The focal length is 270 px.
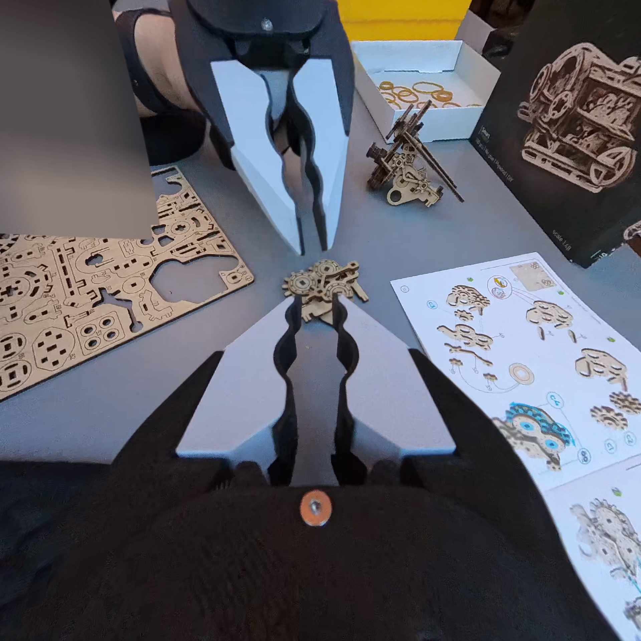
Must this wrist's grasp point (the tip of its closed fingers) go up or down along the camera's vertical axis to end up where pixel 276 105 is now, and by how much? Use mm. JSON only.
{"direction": "up", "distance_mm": 125}

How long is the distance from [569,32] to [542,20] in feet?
0.10

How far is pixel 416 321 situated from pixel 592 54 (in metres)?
0.23

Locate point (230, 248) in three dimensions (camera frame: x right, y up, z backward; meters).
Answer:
(-0.072, 0.058, -0.217)

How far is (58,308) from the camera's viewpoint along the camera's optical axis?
0.600ft

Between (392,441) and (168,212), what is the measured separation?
0.26 metres

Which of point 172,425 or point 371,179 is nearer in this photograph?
point 172,425

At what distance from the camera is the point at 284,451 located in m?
0.15

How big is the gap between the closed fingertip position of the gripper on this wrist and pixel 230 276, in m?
0.09

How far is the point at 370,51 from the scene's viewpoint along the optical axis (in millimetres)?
372

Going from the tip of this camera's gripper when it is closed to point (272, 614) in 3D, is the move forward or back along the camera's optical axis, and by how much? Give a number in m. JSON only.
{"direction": "back", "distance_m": 0.114}

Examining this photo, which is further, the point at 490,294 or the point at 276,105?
the point at 490,294

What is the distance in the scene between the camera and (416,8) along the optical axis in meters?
0.35

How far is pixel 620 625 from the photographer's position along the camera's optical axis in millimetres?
122

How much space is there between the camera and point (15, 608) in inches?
4.07

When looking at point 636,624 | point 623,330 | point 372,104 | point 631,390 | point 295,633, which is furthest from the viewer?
point 372,104

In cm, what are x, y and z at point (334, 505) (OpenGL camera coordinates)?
(0.3, -3.5, -5.1)

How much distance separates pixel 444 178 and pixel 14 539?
0.33 m

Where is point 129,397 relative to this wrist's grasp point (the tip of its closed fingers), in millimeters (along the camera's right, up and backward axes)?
(-112, -59, -7)

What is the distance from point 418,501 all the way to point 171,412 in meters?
0.06

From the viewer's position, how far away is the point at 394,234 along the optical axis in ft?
0.78

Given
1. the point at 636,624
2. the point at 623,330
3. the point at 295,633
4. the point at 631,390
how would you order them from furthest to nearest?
the point at 623,330 → the point at 631,390 → the point at 636,624 → the point at 295,633

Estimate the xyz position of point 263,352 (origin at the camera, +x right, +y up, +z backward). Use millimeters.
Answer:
(-20, -11, -94)

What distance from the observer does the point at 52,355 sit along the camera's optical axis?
0.17 metres

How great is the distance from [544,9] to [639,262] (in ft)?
0.74

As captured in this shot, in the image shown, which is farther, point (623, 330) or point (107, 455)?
point (623, 330)

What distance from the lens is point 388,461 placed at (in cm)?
6.0
